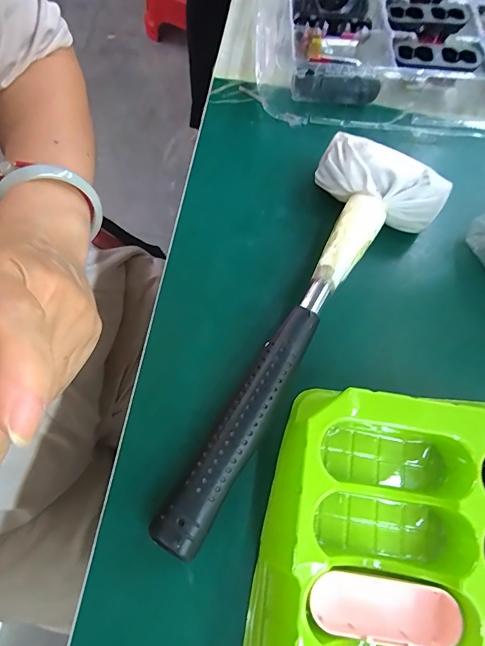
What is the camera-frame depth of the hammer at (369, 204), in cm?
21.5
